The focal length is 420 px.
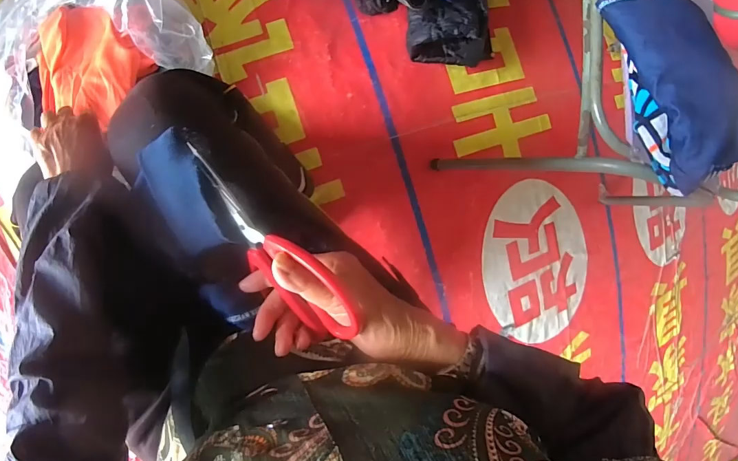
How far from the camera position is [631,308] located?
1094 millimetres

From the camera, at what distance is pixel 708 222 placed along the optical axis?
47.10 inches

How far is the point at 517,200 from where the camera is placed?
0.94 m

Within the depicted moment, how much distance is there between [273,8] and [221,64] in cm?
15.9

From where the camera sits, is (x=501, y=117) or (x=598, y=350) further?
(x=598, y=350)

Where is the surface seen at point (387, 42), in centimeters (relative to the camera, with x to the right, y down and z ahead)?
(4.1, -39.0, 81.4)

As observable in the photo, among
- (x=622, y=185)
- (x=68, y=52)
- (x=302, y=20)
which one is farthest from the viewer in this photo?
(x=622, y=185)

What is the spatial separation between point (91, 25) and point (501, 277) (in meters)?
0.99

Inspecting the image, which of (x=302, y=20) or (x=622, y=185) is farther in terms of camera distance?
(x=622, y=185)

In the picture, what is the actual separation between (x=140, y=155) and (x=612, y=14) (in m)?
0.56

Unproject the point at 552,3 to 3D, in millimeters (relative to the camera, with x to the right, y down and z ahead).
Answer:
(484, -593, 912)

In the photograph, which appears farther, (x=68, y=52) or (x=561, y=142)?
(x=561, y=142)

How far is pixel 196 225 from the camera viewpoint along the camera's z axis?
30.4 centimetres

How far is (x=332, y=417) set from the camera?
0.816 ft

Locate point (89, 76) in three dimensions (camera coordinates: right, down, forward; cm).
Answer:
(-46.2, -26.1, 55.4)

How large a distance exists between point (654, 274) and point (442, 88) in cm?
90.9

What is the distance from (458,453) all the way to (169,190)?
0.899 ft

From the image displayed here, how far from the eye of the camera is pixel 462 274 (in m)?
0.92

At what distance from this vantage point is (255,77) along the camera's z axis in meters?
0.77

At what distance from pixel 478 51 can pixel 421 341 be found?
68.6 centimetres

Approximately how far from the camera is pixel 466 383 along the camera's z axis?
31.1 centimetres

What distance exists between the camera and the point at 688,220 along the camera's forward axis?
1.13m

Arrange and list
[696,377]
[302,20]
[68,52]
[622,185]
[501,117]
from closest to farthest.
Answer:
[68,52]
[302,20]
[501,117]
[622,185]
[696,377]
